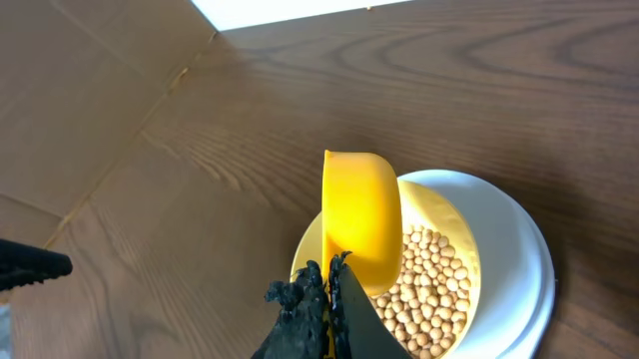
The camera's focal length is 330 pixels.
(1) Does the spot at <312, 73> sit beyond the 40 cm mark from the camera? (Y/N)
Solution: Y.
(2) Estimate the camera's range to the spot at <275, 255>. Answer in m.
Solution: Around 0.353 m.
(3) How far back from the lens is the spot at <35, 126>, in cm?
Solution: Around 67.8 cm.
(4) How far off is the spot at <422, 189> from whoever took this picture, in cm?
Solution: Around 20.0 cm.
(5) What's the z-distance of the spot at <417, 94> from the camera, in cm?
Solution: Around 36.2 cm.
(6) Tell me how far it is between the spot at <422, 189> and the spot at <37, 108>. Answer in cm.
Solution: Around 81.9 cm.
